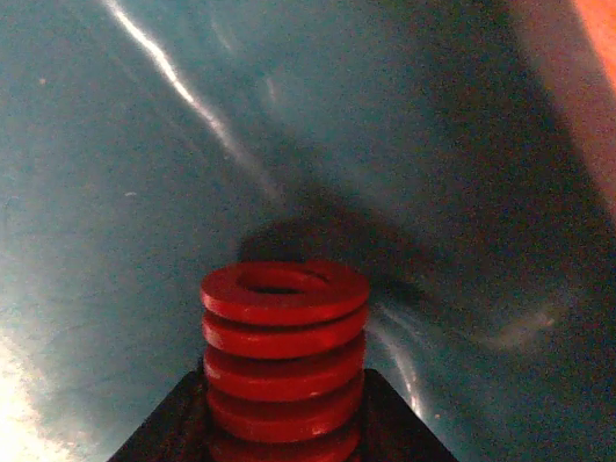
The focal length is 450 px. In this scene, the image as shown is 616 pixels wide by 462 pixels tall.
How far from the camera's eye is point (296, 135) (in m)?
0.092

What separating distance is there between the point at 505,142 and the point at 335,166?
4.3 centimetres

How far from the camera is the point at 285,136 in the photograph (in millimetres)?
90

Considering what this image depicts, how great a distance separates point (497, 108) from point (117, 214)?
0.284 feet

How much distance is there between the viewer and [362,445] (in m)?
0.083

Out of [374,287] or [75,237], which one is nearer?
[75,237]

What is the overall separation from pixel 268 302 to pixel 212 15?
0.170 feet

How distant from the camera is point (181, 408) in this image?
7.2cm

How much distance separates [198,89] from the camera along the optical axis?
0.080 metres

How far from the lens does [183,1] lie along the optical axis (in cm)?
7.7

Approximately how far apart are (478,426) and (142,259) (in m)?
0.094

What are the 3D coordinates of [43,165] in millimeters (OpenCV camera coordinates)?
(-47, -12, 77)

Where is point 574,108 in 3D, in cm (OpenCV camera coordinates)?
(6.6, -3.0, 11.4)

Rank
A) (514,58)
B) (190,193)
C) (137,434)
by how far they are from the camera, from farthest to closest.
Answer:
1. (514,58)
2. (190,193)
3. (137,434)

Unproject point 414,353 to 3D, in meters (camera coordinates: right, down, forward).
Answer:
(0.026, 0.030, 0.110)

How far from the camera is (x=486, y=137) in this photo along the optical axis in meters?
0.107

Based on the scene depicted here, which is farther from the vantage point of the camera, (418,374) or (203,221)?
(418,374)

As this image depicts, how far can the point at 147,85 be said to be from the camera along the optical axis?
0.079 m

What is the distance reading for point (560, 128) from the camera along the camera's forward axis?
0.114m

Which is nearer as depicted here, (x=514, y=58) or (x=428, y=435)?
(x=428, y=435)

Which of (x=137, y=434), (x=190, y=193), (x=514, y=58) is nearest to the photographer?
(x=137, y=434)

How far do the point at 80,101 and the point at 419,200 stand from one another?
7.2cm

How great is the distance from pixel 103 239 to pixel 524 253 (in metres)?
0.099
